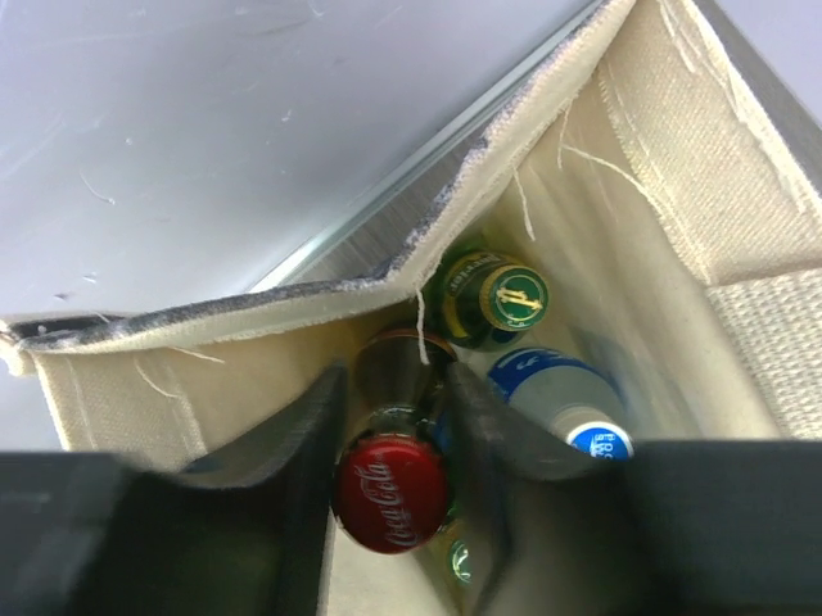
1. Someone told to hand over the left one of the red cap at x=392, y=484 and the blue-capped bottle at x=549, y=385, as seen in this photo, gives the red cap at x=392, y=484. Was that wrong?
no
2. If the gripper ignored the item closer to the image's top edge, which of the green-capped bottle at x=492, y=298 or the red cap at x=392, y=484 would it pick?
the red cap
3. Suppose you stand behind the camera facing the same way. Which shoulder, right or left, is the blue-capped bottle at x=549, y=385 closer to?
right
